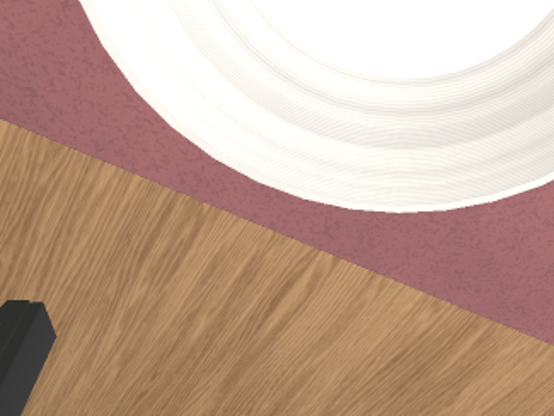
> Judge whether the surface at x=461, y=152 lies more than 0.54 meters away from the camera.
no
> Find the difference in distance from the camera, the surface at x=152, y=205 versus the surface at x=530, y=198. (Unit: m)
1.03 meters.
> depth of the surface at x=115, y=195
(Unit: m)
About 1.28 meters.
